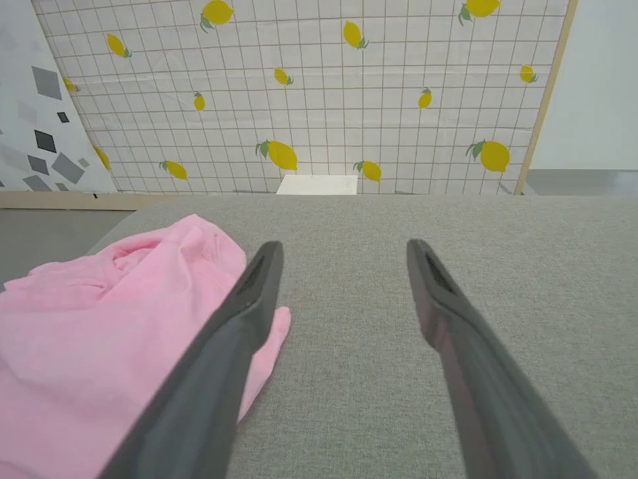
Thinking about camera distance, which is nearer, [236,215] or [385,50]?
[236,215]

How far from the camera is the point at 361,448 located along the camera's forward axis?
0.197m

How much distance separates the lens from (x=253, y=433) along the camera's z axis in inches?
8.25

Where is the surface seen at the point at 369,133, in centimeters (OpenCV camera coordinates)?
(13.7, -29.0, 87.0)

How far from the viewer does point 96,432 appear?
0.180 metres

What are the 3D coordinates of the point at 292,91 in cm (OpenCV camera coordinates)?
(-6.9, -38.3, 82.6)

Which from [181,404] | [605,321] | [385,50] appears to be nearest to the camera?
[181,404]

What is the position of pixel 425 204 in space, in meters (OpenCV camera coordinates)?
(0.135, -0.045, 0.407)

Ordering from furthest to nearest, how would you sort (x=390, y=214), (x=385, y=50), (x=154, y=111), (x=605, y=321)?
1. (x=154, y=111)
2. (x=385, y=50)
3. (x=390, y=214)
4. (x=605, y=321)

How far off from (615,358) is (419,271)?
0.223 m

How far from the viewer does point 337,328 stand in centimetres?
26.4

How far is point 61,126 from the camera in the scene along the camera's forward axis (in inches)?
37.92

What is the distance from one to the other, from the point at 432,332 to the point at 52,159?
52.41 inches

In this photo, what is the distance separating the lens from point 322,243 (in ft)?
1.169

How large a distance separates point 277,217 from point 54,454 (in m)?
0.291

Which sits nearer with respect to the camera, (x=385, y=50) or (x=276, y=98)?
(x=385, y=50)

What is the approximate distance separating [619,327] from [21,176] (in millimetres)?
1553

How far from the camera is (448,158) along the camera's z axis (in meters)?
0.880

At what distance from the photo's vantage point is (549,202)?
15.41 inches

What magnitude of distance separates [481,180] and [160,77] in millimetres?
920

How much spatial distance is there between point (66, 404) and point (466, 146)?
0.927 m

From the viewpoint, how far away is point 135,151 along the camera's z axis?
996mm

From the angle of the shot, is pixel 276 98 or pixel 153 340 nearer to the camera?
pixel 153 340
